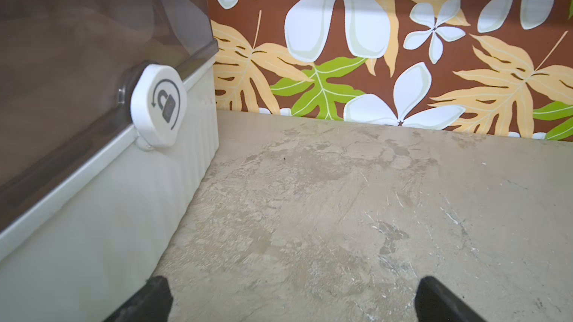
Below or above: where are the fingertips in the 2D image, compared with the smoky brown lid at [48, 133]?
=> below
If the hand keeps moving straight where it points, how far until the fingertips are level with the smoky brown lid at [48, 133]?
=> ~4.6 centimeters
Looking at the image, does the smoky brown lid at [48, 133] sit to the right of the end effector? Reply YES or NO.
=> NO
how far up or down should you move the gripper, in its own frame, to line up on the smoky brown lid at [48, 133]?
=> up: 4.1 centimeters
